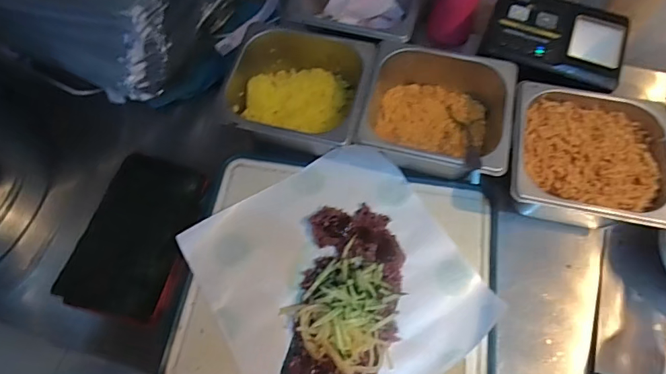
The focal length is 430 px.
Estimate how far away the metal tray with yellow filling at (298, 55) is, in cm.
57.0
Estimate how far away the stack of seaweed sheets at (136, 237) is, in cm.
52.9
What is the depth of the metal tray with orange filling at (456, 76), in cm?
55.2
